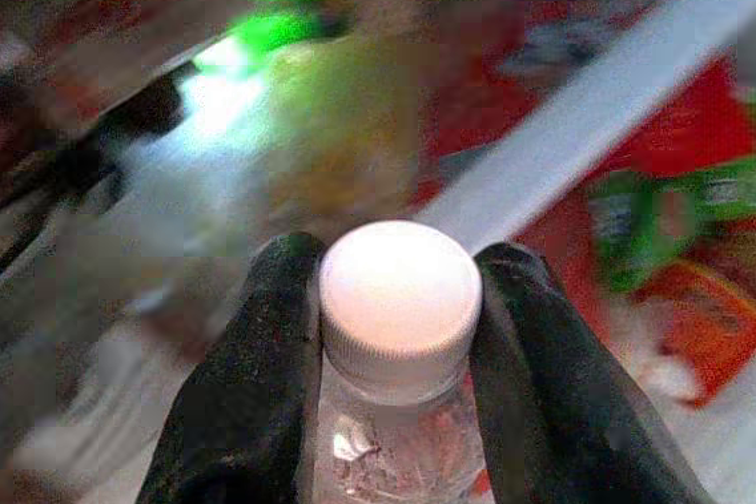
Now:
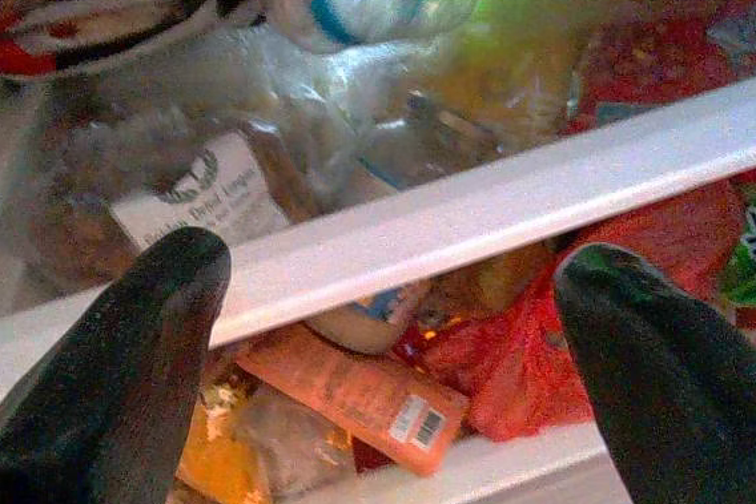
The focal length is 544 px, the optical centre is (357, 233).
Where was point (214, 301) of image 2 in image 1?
on the gripper
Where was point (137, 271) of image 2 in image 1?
on the gripper
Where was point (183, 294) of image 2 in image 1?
on the gripper
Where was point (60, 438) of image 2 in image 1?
on the gripper
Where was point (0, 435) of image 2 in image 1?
on the gripper
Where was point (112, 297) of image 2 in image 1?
on the gripper
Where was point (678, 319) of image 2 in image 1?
on the gripper
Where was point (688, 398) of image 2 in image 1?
on the gripper
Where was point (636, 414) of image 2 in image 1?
on the gripper
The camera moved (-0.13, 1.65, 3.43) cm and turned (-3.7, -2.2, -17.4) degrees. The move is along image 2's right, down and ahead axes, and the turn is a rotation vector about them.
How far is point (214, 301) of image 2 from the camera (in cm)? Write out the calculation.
Same point in image 1: it moves with the camera, so can't triangulate
Estimated depth ≈ 9.7 cm
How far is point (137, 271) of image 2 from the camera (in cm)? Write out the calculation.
Same point in image 1: it moves with the camera, so can't triangulate
Estimated depth ≈ 8.1 cm
